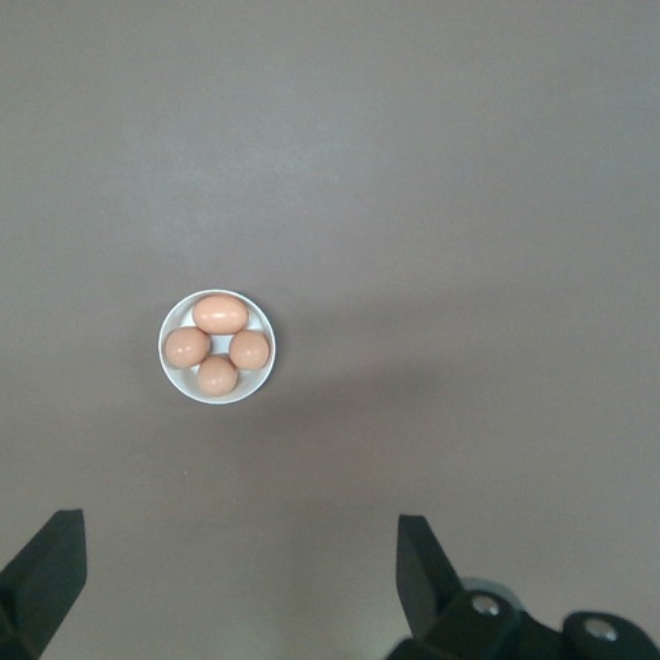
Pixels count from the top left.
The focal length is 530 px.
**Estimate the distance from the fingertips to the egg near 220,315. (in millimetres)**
approx. 390 millimeters

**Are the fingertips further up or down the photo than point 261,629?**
up

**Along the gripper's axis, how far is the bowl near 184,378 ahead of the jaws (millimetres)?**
approx. 393 millimeters

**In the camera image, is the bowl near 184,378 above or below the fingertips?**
above

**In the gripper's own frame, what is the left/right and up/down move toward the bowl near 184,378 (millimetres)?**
86 millimeters to the left; 35 millimeters down

